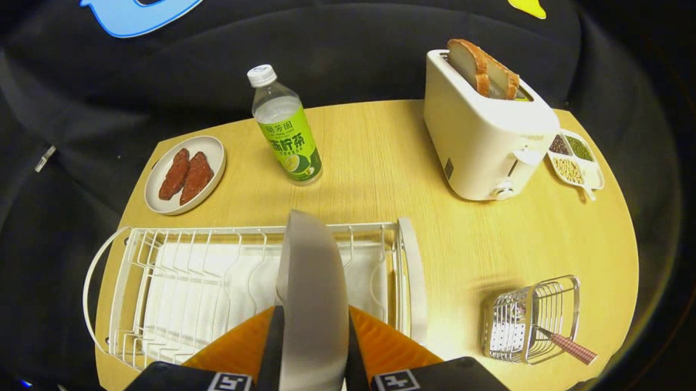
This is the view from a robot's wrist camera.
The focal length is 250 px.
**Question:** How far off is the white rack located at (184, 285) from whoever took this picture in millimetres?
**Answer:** ~289 mm

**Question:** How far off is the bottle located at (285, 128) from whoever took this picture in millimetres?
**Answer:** ~283 mm

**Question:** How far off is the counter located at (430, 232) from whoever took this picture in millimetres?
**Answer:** ~327 mm

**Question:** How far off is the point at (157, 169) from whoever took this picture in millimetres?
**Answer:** ~429 mm

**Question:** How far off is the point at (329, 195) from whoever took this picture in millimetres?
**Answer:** ~376 mm

